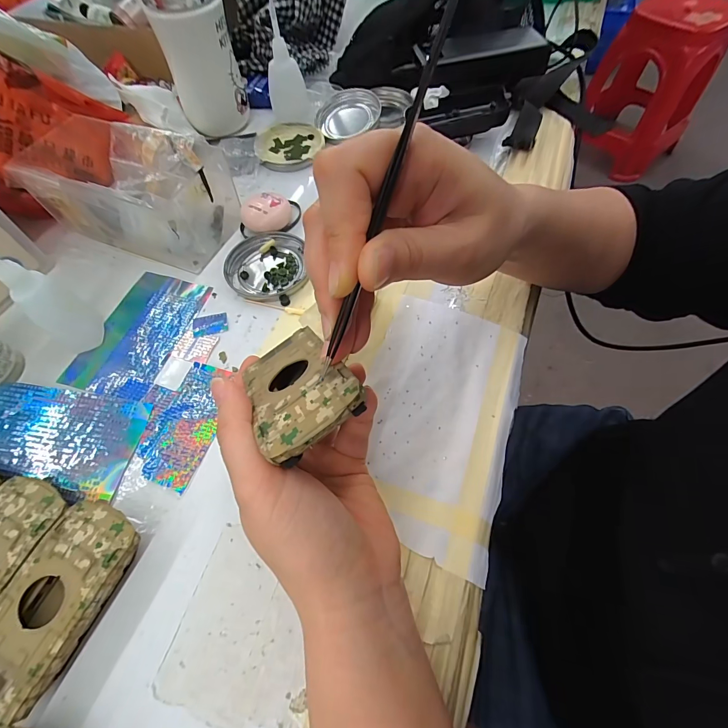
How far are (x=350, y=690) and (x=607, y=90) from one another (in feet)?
7.307

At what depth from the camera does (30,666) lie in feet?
0.572

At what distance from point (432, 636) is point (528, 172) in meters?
0.425

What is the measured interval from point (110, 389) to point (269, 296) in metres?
0.146

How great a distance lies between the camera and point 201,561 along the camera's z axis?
21.8cm

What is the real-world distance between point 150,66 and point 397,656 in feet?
2.123

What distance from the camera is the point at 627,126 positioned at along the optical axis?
1.800 m

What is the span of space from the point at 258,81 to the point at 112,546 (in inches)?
21.46

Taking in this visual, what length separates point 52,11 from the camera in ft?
1.475

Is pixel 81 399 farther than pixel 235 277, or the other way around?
pixel 235 277

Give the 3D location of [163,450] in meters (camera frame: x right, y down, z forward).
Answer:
(-0.145, 0.063, 0.254)

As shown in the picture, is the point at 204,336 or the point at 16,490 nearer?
the point at 16,490

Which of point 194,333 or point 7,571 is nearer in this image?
point 7,571

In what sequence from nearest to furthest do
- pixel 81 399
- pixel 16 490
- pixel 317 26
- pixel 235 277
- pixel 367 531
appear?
1. pixel 367 531
2. pixel 16 490
3. pixel 81 399
4. pixel 235 277
5. pixel 317 26

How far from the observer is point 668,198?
28.1 cm

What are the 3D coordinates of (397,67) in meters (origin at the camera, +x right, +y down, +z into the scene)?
(0.040, -0.361, 0.448)

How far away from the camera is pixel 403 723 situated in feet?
0.441

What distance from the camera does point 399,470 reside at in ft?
0.793

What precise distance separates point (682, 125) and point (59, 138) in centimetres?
209.4

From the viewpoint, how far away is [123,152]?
0.344 m

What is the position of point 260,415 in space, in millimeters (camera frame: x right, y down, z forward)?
(-47, 24, 161)

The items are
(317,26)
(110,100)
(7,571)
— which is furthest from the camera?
(317,26)

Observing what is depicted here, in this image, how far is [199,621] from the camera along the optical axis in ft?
0.665
